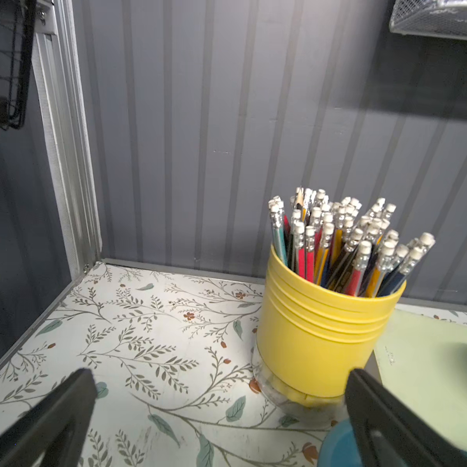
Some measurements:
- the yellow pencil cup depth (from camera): 20.6 cm
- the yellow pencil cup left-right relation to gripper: Right
